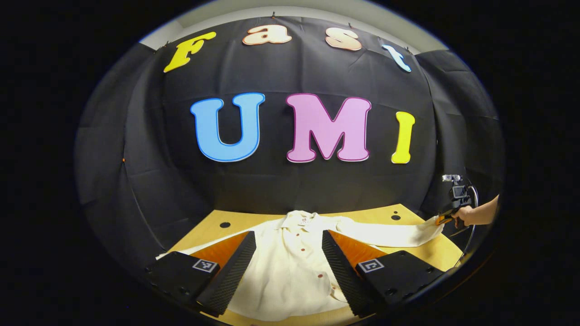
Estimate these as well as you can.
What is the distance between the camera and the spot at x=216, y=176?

642 mm.

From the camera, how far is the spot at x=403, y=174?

619 mm.

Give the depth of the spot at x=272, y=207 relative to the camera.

709 mm.

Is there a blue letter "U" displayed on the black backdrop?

Yes, there is.

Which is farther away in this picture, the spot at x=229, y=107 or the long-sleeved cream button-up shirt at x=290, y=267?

The spot at x=229, y=107.

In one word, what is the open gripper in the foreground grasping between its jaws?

Nothing

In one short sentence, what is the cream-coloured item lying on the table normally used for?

It is worn as clothing on the upper body.

